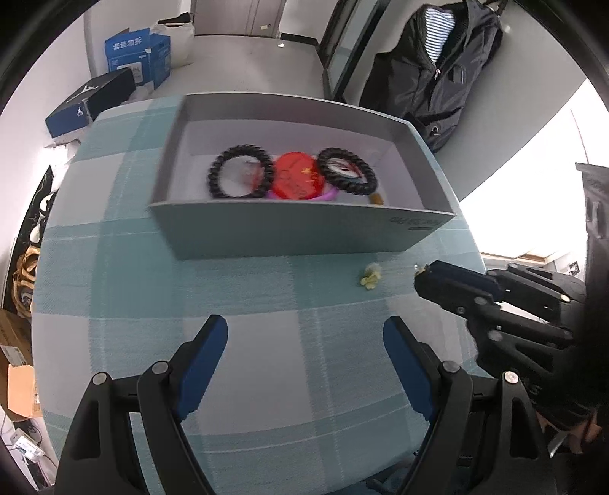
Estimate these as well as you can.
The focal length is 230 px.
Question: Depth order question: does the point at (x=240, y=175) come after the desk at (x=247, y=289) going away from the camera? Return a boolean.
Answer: True

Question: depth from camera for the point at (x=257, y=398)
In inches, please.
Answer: 4.7

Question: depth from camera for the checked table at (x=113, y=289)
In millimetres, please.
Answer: 115

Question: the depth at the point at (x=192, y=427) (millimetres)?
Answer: 100

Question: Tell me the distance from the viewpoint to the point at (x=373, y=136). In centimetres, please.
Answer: 17.8

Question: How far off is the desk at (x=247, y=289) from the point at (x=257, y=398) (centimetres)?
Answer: 6.8

